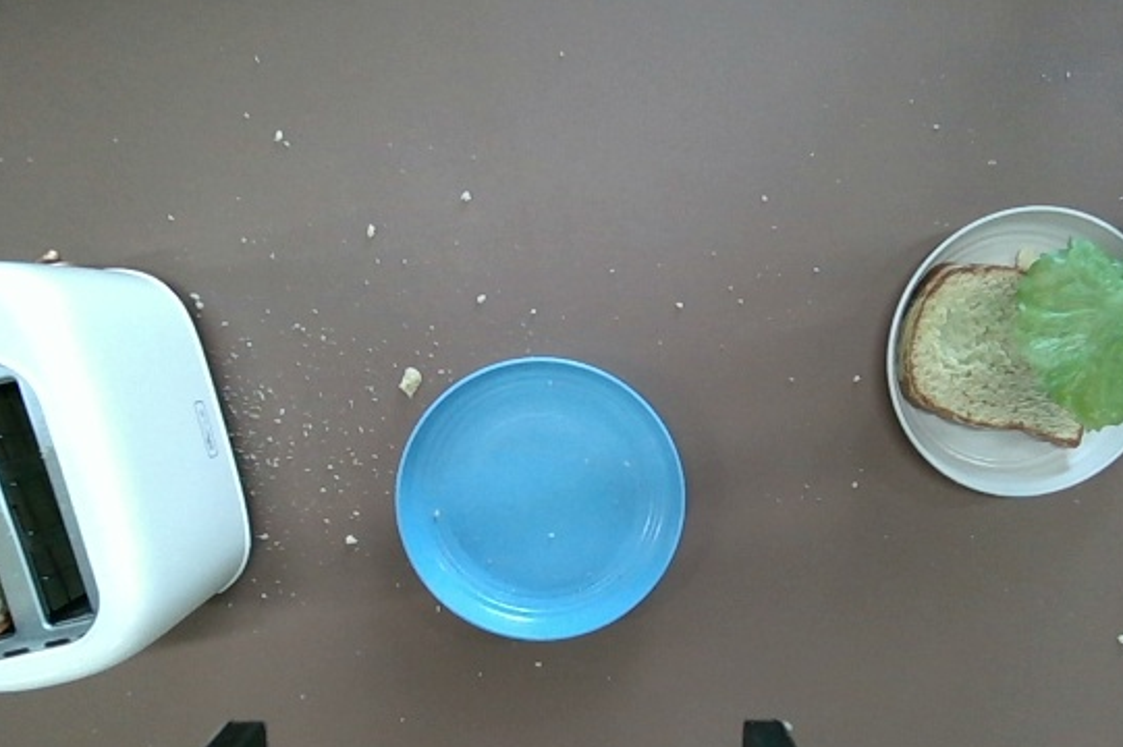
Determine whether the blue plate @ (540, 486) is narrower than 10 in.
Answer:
yes
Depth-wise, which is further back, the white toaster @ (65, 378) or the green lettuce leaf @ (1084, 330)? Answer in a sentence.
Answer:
Out of the white toaster @ (65, 378) and the green lettuce leaf @ (1084, 330), the one further from the camera is the green lettuce leaf.
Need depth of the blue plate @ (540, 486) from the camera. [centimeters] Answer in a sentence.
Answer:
The estimated depth of the blue plate @ (540, 486) from the camera is 56.7 cm.
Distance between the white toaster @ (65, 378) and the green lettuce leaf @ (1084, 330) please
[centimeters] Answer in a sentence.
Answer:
The distance separating the white toaster @ (65, 378) and the green lettuce leaf @ (1084, 330) is roughly 57.4 cm.
